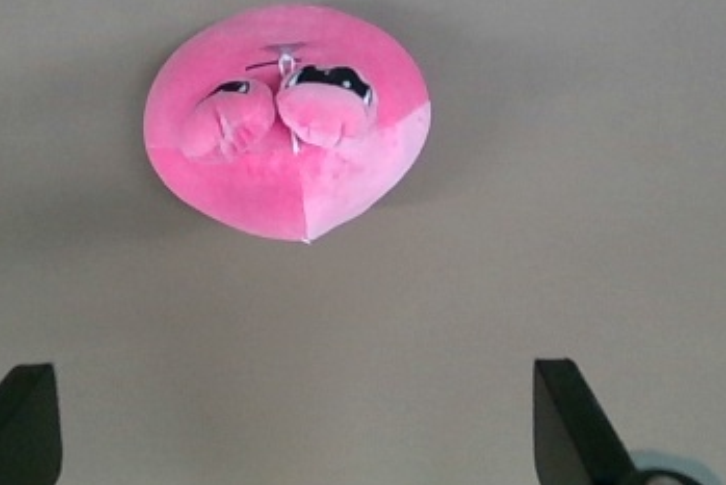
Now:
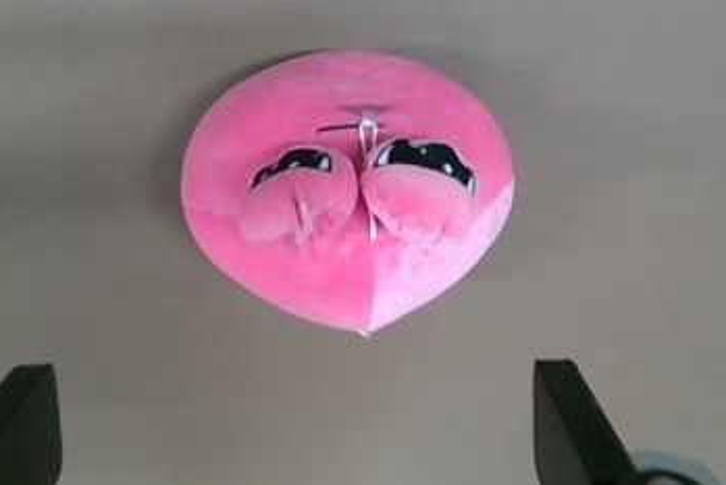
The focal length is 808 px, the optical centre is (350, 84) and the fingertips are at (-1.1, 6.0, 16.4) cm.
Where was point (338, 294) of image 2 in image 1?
[275, 205]
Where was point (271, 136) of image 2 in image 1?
[208, 78]
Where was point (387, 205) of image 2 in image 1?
[296, 116]
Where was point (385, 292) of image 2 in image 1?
[313, 198]
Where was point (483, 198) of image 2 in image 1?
[390, 112]
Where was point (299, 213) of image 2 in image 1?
[221, 127]
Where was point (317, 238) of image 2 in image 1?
[243, 150]
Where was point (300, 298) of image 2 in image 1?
[245, 213]
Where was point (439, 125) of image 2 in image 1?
[350, 56]
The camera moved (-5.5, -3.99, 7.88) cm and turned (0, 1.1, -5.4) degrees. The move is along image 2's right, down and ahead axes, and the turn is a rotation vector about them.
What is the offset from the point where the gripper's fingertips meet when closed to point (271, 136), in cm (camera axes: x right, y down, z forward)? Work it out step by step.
Same point in image 1: (208, 78)
Lens distortion: small
Without the rotation = (208, 78) rotated by (0, -1.1, 5.4) degrees = (193, 64)
Parallax in x = 193 - 271 = -78 px
Pixels from centre = 193 - 350 = -157 px
Depth = (focal length · move right - pixels from centre · move ahead) / parallax = (808 · (-5.5) - (-157) · 7.88) / (-78) = (-4444 - (-1237.16)) / (-78) = -3206.84 / (-78) = 41.1 cm
Right of the camera = (x - centre x) · depth / focal length = (271 - 350) · 41.1 / 808 = -4.0 cm
Down from the camera = (y - centre y) · depth / focal length = (136 - 84) · 41.1 / 808 = 2.6 cm
Offset = (right, down, depth) - fingertips = (-4.0, 2.6, 41.1) - (-1.1, 6.0, 16.4) = (-2.9, -3.4, 24.7) cm
Between the fingers? no
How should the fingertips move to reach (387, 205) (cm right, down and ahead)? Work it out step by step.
Same point in image 1: (296, 116)
Lens distortion: small
Without the rotation = (296, 116) rotated by (0, -1.1, 5.4) degrees = (278, 110)
Parallax in x = 278 - 387 = -109 px
Pixels from centre = 278 - 350 = -72 px
Depth = (focal length · move right - pixels from centre · move ahead) / parallax = (808 · (-5.5) - (-72) · 7.88) / (-109) = (-4444 - (-567.36)) / (-109) = -3876.64 / (-109) = 35.6 cm
Right of the camera = (x - centre x) · depth / focal length = (387 - 350) · 35.6 / 808 = 1.6 cm
Down from the camera = (y - centre y) · depth / focal length = (205 - 84) · 35.6 / 808 = 5.3 cm
Offset = (right, down, depth) - fingertips = (1.6, 5.3, 35.6) - (-1.1, 6.0, 16.4) = (2.7, -0.7, 19.2) cm
Between the fingers? no
